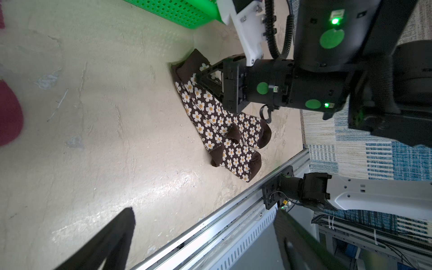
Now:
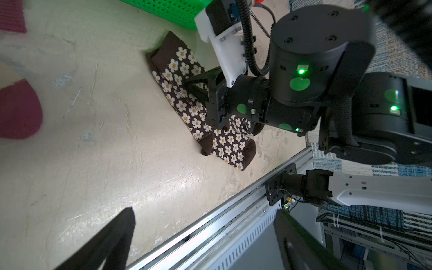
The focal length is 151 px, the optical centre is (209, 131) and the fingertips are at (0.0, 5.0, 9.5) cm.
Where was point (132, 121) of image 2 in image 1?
[124, 124]
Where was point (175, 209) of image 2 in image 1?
[169, 216]
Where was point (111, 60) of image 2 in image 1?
[101, 59]
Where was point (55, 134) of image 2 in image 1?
[37, 140]
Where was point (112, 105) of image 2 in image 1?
[102, 107]
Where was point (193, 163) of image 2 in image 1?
[189, 168]
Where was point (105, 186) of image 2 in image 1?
[94, 195]
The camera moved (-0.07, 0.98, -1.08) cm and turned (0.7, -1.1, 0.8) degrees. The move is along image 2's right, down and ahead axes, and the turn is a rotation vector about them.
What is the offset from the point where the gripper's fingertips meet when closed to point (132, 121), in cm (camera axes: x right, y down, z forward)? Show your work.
Match in image 1: (124, 124)
Lens distortion: small
With the camera's turn undone = (124, 124) rotated by (-0.7, 1.1, -0.8) degrees = (128, 127)
Disparity in y = 127 - 121 = 6 px, too small to triangulate
Estimated depth ≈ 22.2 cm
Right of the camera = (x - centre x) * depth / focal length = (132 - 209) * 22.2 / 151 = -11.3 cm
Down from the camera = (y - centre y) * depth / focal length = (121 - 131) * 22.2 / 151 = -1.5 cm
Offset = (right, down, depth) - fingertips = (-11.3, -1.5, 22.2) - (0.0, 5.0, 9.5) = (-11.3, -6.5, 12.7) cm
Between the fingers? no
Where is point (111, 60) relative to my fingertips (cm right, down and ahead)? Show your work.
Match in image 1: (101, 59)
Lens distortion: small
With the camera's turn undone = (101, 59) rotated by (-0.7, 1.1, -0.8) degrees = (105, 64)
Disparity in x = 105 - 111 = -6 px, too small to triangulate
Estimated depth ≈ 20.9 cm
Right of the camera ≈ -13.5 cm
Down from the camera ≈ -9.1 cm
Offset = (right, down, depth) - fingertips = (-13.5, -9.1, 20.9) - (0.0, 5.0, 9.5) = (-13.5, -14.1, 11.4) cm
Between the fingers? no
